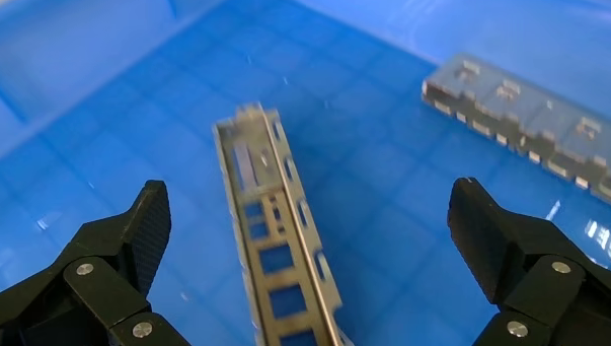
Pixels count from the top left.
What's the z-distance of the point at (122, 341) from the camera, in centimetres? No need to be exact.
8 cm
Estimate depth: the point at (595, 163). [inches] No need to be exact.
8 in
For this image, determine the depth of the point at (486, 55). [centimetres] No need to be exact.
25 cm
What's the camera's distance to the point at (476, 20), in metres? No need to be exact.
0.24 m
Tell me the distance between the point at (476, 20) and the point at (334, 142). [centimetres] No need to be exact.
10 cm
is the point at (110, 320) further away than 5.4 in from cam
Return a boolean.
False
